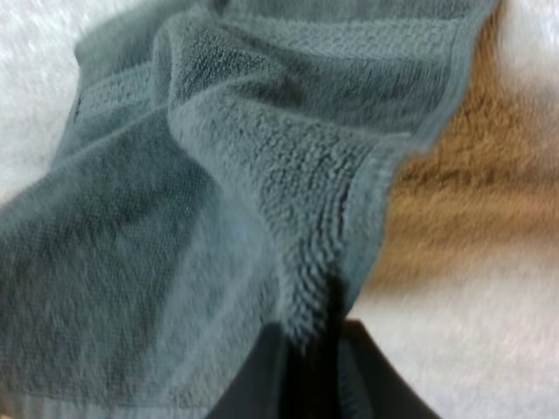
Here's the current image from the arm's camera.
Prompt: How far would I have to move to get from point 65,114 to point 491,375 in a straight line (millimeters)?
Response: 337 millimeters

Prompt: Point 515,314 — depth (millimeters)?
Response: 285 millimeters

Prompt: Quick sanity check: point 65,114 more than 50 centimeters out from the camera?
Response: no

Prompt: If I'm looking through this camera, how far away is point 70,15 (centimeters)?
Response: 38.6 centimeters

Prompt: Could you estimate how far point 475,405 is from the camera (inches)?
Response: 11.8 inches

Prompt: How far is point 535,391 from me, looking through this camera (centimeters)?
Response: 28.6 centimeters

